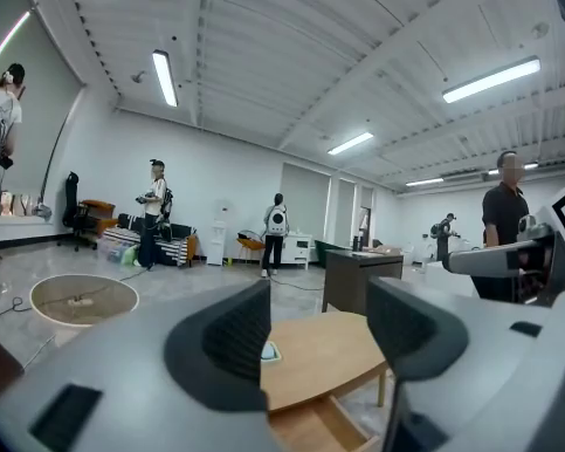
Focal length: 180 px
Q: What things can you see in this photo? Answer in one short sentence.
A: I can see gripper jaws, several people, tables, an open drawer, a round bin, a sofa, chairs and ceiling lights.
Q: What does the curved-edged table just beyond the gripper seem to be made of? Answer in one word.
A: Wood
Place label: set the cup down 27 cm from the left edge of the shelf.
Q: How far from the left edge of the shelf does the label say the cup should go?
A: The label says the cup should go 27 cm from the left edge.
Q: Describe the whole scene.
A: This is a wide-angle view of a bright room with white walls and a white ceiling fitted with long lights. Two gripper jaws frame a light-coloured table in front, and several people are standing further back, some wearing packs on their backs. Furniture is spread around the room, with a sofa and chairs along the far side.
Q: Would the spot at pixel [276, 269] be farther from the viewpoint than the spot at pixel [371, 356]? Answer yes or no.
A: Yes.
